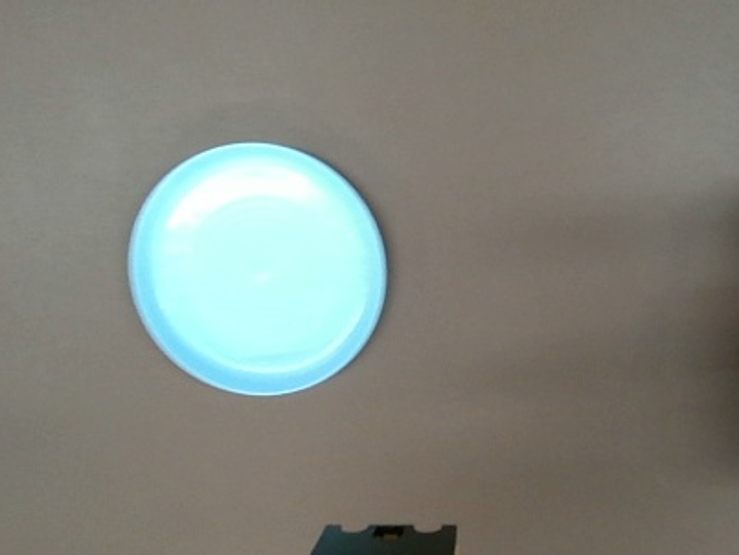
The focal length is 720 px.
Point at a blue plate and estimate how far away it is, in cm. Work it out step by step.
Position in the image: (258, 265)
Opposite edges: (129, 269), (385, 269)
Size in pixels = 385 − 129 = 256 px
True size ≈ 18.9 cm
Depth = focal length × true size / size in pixels = 720 × 18.9 / 256 = 53.2 cm
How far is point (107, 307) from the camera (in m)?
0.546
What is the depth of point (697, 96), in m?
0.525
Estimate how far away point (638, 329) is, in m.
0.567
